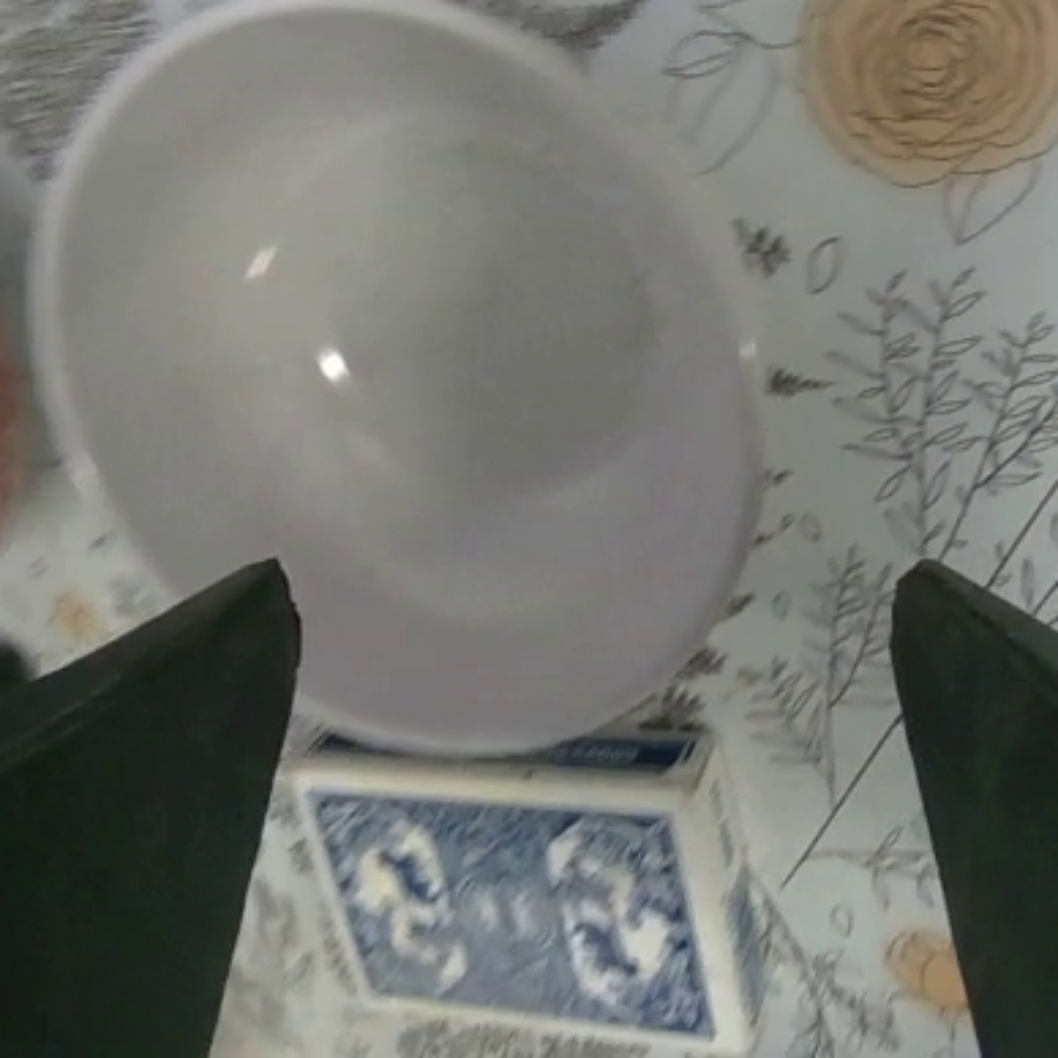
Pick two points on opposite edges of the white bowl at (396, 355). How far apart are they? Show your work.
True span ≈ 11.4 cm
Edges: (117, 79), (696, 642)
Apparent span = sqrt((696 - 117)^2 + (642 - 79)^2) = 808 px
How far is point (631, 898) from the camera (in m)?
0.226
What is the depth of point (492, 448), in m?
0.221
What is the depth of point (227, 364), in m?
0.207
